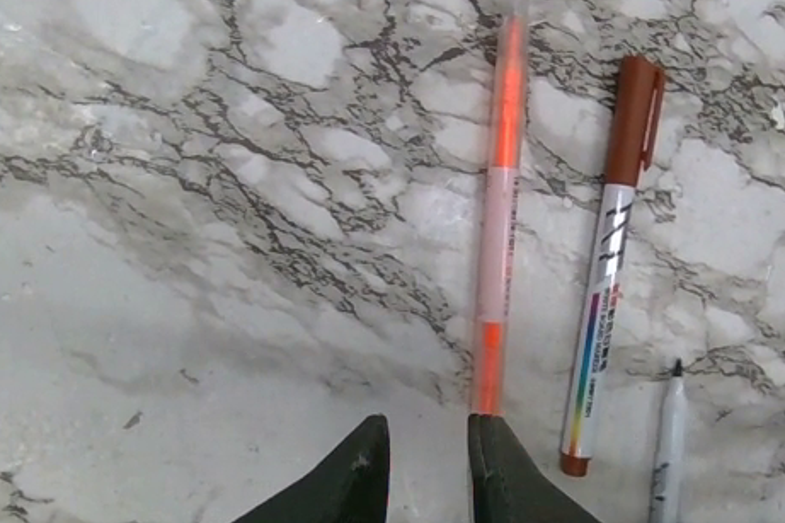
(1) Scanning this photo from top to bottom, which do you reach first, the orange pen at 509,77 or the white pen at 666,498?
Solution: the orange pen
(2) Cutting a strip off one side of this photo to lose the orange pen at 509,77 but keep the white pen at 666,498, which side should I cut, left or right?
Solution: left
(3) For a grab at the centre of this view, which way should the robot correct to get the white pen at 666,498, left or right?
Solution: right
